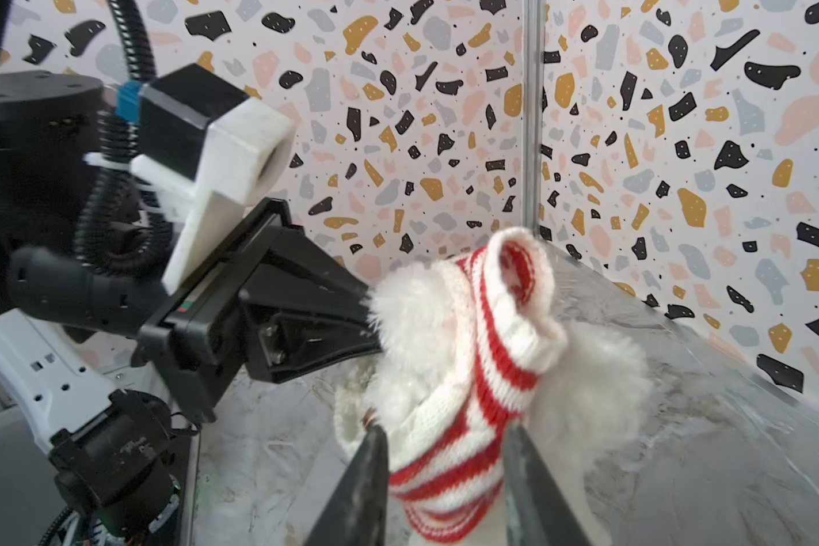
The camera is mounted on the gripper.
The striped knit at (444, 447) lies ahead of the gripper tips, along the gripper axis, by 3.3 centimetres.
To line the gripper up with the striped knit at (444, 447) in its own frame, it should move 0.1 centimetres right and 4.9 centimetres down.
